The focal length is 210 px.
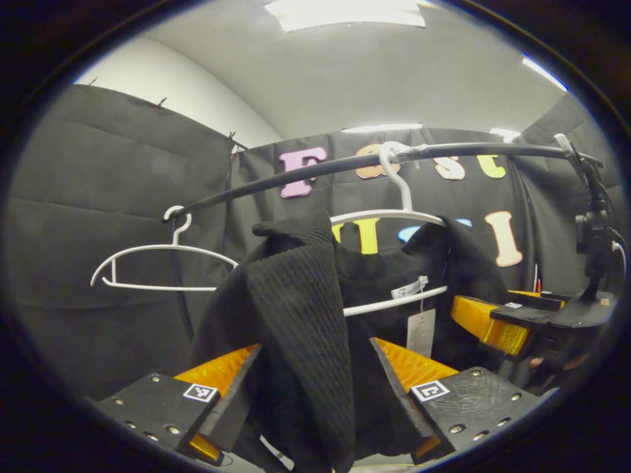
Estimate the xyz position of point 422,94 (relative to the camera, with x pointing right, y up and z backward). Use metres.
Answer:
(1.290, 1.949, -1.707)

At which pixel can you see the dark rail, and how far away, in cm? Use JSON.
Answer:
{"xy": [354, 161], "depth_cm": 24.8}

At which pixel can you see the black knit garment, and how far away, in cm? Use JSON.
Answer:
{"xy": [302, 316], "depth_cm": 8.6}

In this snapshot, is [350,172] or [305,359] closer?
[305,359]

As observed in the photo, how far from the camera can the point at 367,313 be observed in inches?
8.28

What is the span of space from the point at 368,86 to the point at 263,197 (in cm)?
210.7

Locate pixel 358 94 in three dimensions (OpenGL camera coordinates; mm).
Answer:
(534, 1997, -2007)

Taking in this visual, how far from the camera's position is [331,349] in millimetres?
81

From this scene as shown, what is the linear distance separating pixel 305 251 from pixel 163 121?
1.317 m

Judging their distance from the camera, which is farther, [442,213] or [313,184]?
[313,184]

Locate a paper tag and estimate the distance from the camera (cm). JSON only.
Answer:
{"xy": [420, 332], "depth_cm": 20.5}

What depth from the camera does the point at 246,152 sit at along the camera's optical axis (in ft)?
4.298

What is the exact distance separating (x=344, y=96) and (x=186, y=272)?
104.51 inches

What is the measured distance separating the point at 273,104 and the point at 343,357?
2.966m

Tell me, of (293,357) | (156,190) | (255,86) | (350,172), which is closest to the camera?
(293,357)

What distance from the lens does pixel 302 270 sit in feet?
0.339

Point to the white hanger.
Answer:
(394,213)

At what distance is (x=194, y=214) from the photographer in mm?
967

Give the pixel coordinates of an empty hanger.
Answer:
(156,266)

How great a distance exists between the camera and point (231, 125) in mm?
1701

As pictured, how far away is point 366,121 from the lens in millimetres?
2527

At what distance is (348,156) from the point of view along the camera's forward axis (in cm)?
110.4
